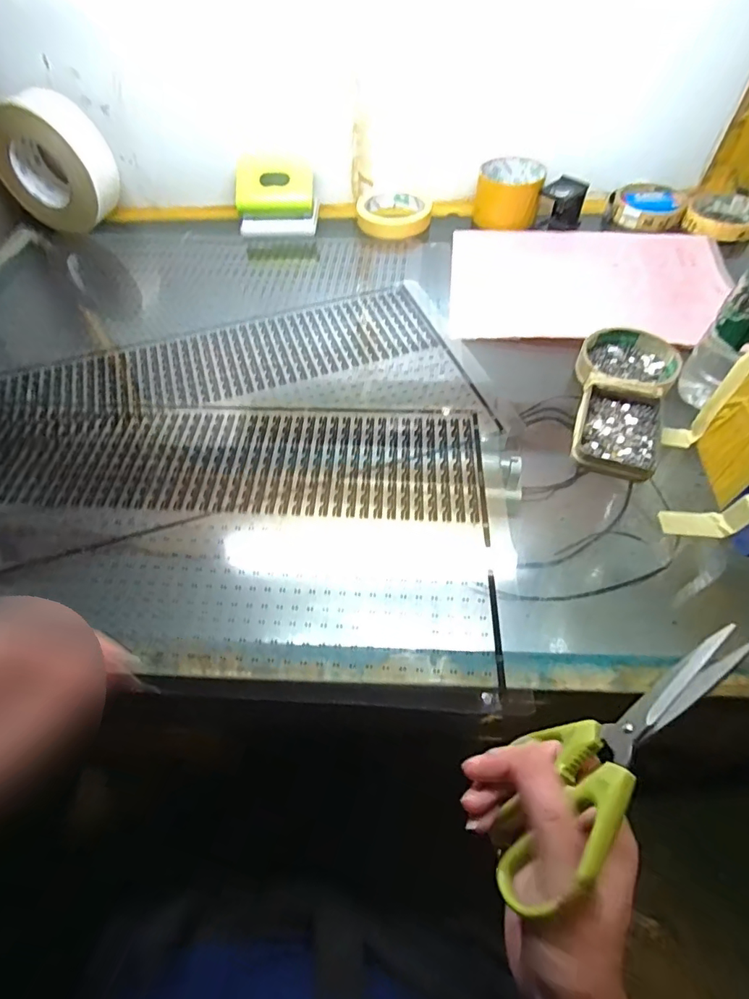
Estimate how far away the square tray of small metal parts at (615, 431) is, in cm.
39.6
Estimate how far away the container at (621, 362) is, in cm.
44.0
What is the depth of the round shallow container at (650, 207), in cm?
61.1
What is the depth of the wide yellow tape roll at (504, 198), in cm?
60.5
